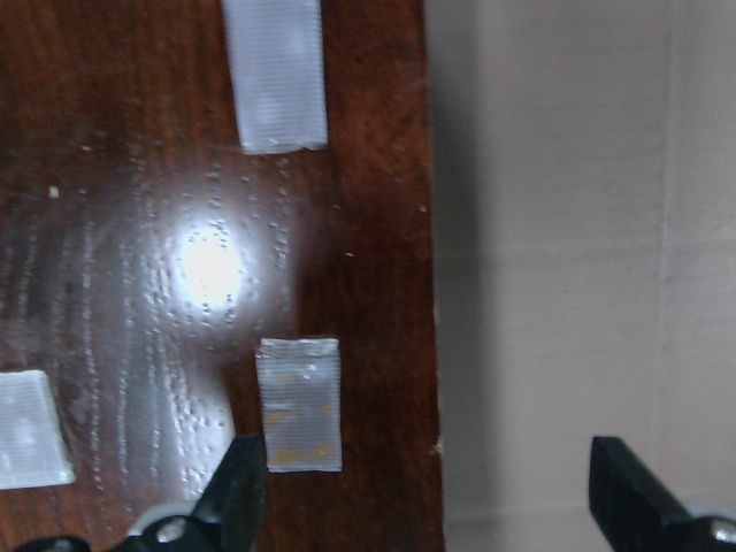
deeper of the spot at (37, 475) and the spot at (403, 41) - The spot at (37, 475).
deeper of the spot at (639, 478) and the spot at (270, 165) - The spot at (270, 165).
lens-to-spot at (38, 262) distance - 8.0 inches.
